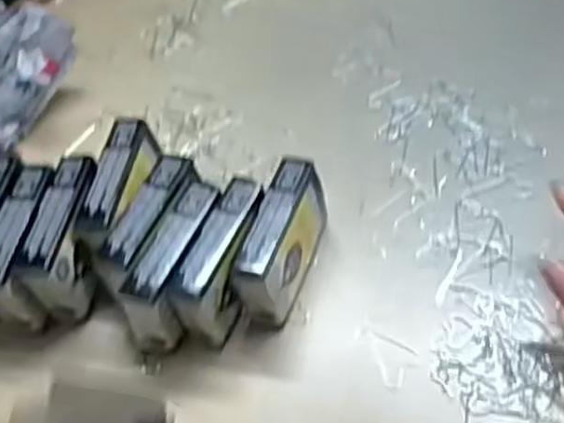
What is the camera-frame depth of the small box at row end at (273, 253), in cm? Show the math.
Opposite edges: (313, 163), (249, 317)
Physical size across the line of sight ≈ 9.1 cm
Size in pixels = √((313 − 249)² + (317 − 163)²) = 167 px
Focal length ≈ 740 px
Depth = focal length × physical size ÷ size in pixels = 740 × 9.1 ÷ 167 = 40.3 cm
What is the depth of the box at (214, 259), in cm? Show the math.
Opposite edges: (237, 176), (207, 345)
Physical size across the line of sight ≈ 9.3 cm
Size in pixels = √((237 − 207)² + (345 − 176)²) = 172 px
Depth = focal length × physical size ÷ size in pixels = 740 × 9.3 ÷ 172 = 40.0 cm
